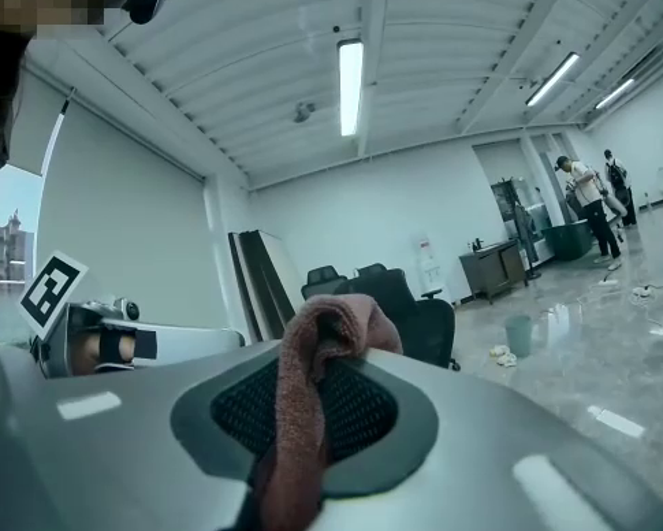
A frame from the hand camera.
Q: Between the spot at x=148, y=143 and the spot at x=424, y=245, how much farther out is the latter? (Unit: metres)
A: Relative to the spot at x=148, y=143, the spot at x=424, y=245 is further back by 1.75m.
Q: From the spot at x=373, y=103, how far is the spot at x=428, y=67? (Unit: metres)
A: Going straight from the spot at x=373, y=103 to the spot at x=428, y=67 covers 0.82m.
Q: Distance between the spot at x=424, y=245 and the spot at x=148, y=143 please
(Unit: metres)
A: As the crow flies, the spot at x=424, y=245 to the spot at x=148, y=143 is 3.75m.
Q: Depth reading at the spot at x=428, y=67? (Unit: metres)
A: From the viewpoint of this photo, the spot at x=428, y=67 is 1.68m away.
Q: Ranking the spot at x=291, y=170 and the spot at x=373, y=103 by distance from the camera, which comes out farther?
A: Of the spot at x=291, y=170 and the spot at x=373, y=103, the one farther from the camera is the spot at x=291, y=170.
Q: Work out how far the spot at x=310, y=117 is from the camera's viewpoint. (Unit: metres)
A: The spot at x=310, y=117 is at a depth of 2.21m.
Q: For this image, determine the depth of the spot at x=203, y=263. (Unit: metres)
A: From the lens, the spot at x=203, y=263 is about 1.98m away.
